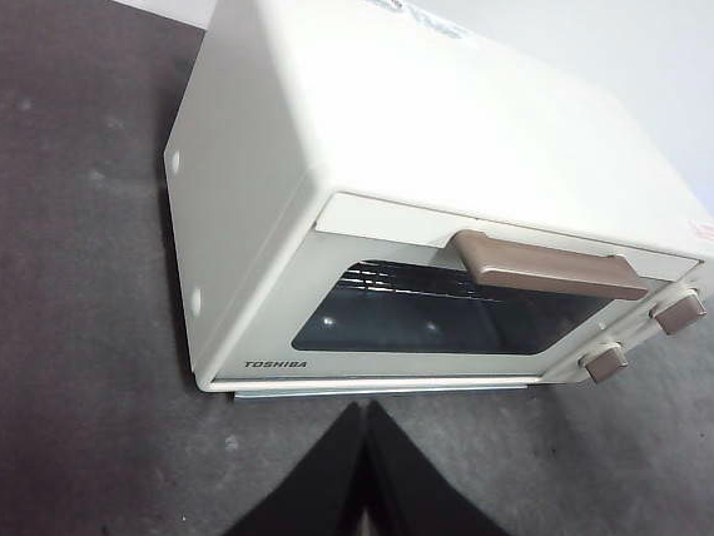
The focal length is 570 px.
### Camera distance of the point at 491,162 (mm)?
306 millimetres

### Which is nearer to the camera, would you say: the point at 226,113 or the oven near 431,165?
the oven near 431,165

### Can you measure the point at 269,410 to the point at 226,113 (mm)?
196 millimetres

